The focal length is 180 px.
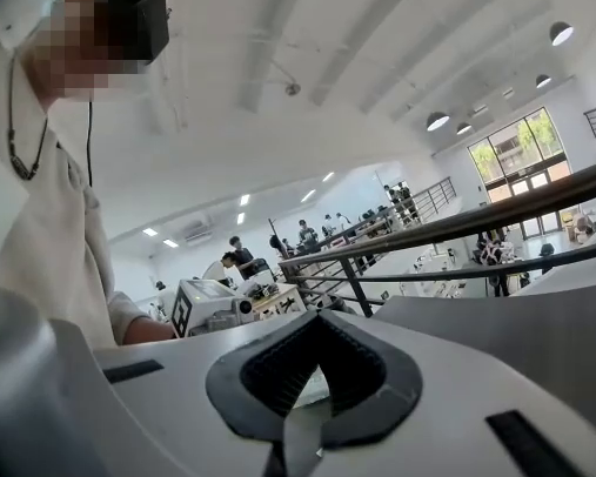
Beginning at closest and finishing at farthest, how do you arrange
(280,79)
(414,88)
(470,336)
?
(470,336) → (280,79) → (414,88)

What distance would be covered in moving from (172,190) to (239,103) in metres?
1.58

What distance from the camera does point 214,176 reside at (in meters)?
2.22

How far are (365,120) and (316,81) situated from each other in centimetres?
163.6

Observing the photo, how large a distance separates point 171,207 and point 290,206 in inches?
163.14

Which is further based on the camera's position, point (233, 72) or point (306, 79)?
point (306, 79)

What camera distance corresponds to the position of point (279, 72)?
6.224 feet

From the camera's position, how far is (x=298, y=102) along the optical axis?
2.63 m

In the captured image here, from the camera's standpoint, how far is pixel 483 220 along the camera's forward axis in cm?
37.3

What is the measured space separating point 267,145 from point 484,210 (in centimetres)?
277.1

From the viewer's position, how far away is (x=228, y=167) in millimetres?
2308

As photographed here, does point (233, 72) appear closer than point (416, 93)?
Yes

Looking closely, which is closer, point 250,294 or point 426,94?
point 250,294

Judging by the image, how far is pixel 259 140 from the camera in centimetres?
250.1

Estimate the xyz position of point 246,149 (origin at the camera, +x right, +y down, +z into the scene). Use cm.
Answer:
(-78.2, -128.4, 241.9)

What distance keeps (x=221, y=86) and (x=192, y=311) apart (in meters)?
2.73

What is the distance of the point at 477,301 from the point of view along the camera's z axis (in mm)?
385

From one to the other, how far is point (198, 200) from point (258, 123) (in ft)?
4.95

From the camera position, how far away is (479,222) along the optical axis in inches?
15.30

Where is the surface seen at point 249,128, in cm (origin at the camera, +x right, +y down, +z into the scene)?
(-78.0, -167.3, 245.3)

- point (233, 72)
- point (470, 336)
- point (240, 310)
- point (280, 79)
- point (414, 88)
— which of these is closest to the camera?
point (240, 310)

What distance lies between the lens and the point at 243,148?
7.891 feet

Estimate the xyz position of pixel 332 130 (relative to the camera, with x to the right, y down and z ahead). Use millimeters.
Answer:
(615, -2059, 3019)
